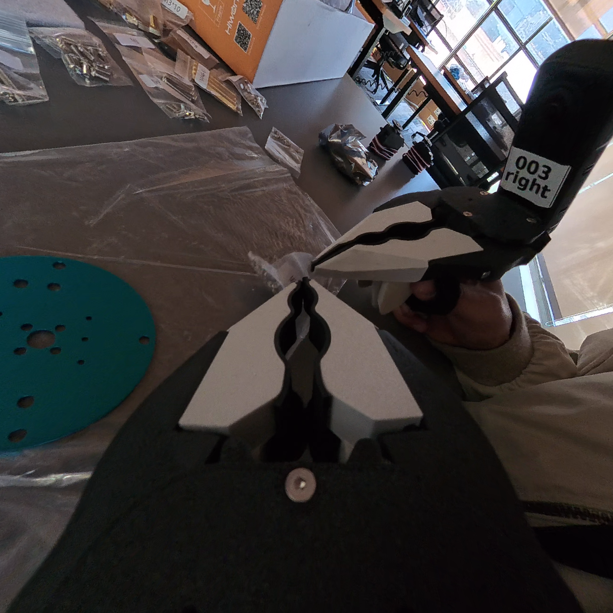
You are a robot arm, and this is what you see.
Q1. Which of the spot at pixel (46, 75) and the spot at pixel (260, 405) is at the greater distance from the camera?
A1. Looks like the spot at pixel (46, 75).

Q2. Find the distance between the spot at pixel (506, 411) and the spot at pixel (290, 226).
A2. I get 25.9 cm.

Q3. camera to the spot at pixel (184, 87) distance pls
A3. Maybe 21.8 cm.

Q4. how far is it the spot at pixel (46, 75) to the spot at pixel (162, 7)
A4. Best guess: 16.8 cm.

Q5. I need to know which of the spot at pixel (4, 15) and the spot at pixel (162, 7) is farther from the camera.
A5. That's the spot at pixel (162, 7).

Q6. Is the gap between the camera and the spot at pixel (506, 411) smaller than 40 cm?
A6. yes

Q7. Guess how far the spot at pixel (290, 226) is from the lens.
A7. It's roughly 22.6 cm from the lens.

